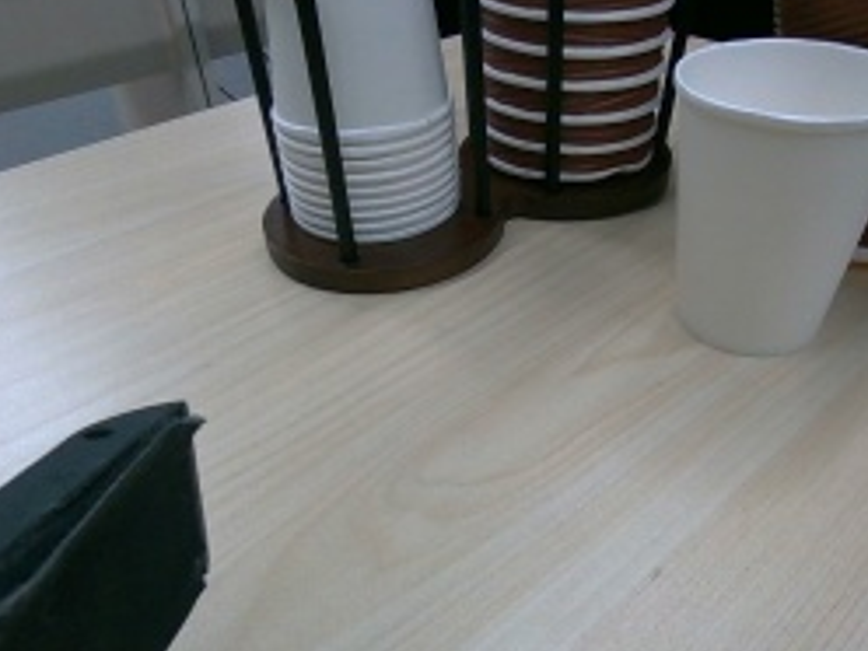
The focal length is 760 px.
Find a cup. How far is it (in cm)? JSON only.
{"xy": [747, 166], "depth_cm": 22.4}
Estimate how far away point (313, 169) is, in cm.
29.7
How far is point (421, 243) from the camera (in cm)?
31.4
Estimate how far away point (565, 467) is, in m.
0.230
